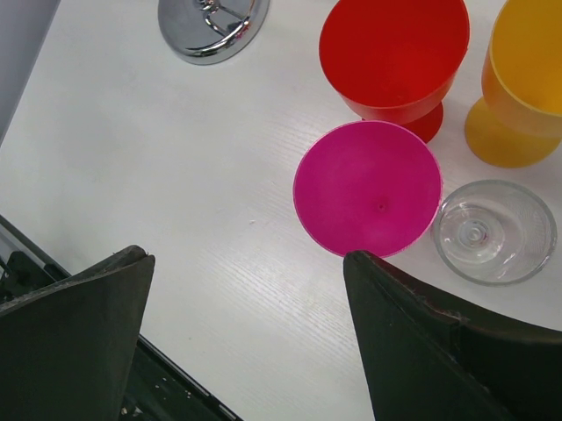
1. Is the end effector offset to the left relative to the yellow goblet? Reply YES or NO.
YES
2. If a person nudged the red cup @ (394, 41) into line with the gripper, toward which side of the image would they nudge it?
left
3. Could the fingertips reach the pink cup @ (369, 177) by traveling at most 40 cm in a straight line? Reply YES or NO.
YES
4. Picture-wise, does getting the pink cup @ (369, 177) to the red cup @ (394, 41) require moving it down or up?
up
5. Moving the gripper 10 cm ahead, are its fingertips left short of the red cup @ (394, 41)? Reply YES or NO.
YES
